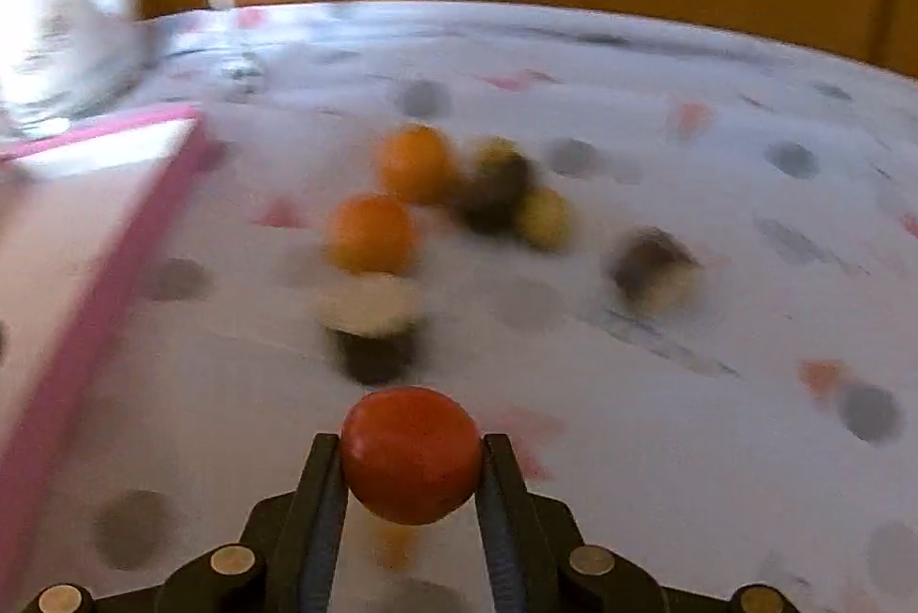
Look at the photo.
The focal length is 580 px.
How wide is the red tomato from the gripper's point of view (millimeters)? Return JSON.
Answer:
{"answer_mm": 28}
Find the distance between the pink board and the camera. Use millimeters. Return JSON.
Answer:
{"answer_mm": 302}
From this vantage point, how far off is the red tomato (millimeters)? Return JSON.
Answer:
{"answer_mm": 108}
